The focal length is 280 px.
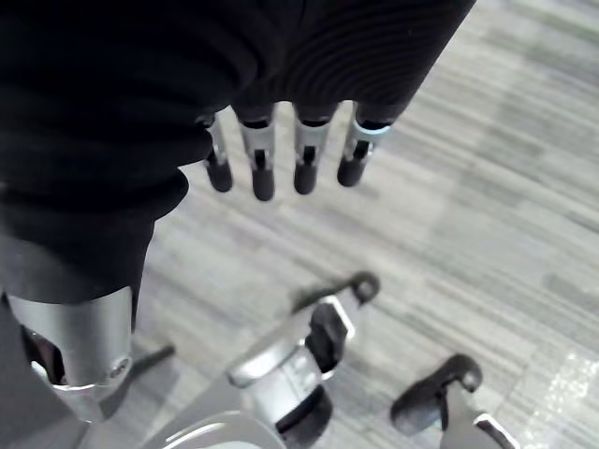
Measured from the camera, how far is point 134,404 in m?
0.673

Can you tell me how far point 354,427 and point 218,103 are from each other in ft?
2.218

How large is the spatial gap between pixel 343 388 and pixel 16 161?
2.127ft

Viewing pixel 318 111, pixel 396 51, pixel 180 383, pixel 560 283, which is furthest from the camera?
pixel 180 383

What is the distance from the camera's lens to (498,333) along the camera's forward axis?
53.8 cm

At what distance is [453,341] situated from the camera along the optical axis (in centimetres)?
55.1

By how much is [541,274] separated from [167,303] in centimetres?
79.2

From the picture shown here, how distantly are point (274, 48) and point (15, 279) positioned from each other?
8.4 cm

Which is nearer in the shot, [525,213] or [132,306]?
[132,306]

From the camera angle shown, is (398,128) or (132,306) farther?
(398,128)

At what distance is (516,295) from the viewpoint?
538mm

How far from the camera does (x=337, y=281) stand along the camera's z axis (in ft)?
1.996

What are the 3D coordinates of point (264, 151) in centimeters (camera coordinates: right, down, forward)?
(-1.3, -3.9, 13.1)

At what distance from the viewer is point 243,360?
0.331m

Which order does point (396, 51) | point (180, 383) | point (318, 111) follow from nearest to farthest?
point (396, 51) → point (318, 111) → point (180, 383)

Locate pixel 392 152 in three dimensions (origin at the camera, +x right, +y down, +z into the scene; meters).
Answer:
(0.218, -0.180, 0.613)

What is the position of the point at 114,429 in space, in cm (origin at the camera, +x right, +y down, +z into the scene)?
(-42.5, 46.5, 67.5)

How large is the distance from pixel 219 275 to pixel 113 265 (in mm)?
613

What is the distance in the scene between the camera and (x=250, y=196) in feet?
2.199

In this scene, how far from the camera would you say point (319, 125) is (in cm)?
11.3

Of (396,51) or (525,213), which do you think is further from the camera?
(525,213)

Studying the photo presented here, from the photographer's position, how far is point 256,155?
0.438 feet

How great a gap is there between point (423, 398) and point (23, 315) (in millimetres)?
620
